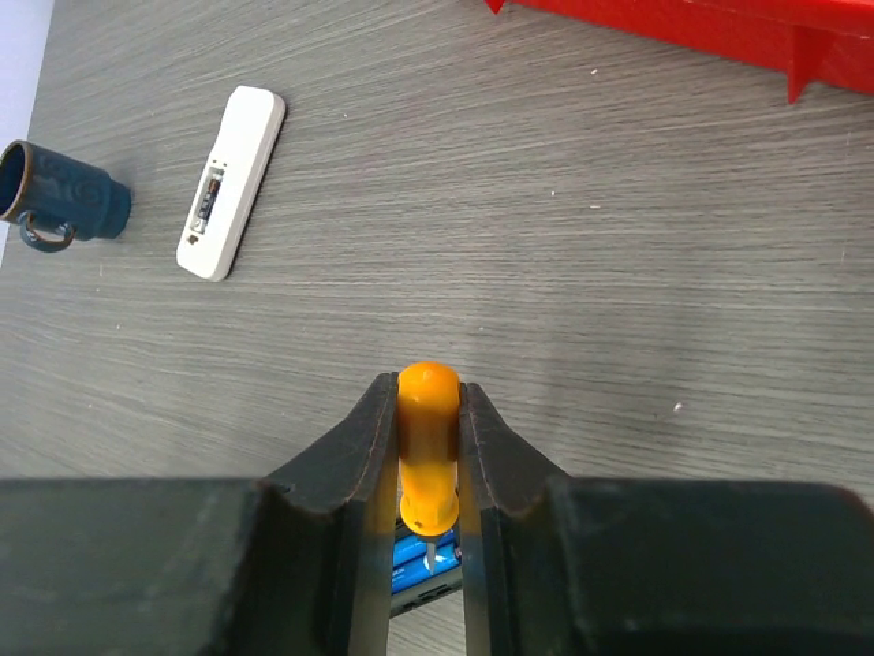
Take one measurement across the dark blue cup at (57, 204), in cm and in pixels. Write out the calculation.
True size ≈ 7.8 cm
Edge pixels: (40, 250), (74, 160)
Size in pixels = √((74 − 40)² + (250 − 160)²) = 96 px
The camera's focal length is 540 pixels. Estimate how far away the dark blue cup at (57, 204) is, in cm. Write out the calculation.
Depth = focal length × true size / size in pixels = 540 × 7.8 / 96 = 43.9 cm
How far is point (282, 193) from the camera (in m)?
0.348
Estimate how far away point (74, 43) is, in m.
0.573
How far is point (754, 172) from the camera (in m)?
0.200
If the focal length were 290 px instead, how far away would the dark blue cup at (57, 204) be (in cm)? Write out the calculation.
Depth = focal length × true size / size in pixels = 290 × 7.8 / 96 = 23.6 cm
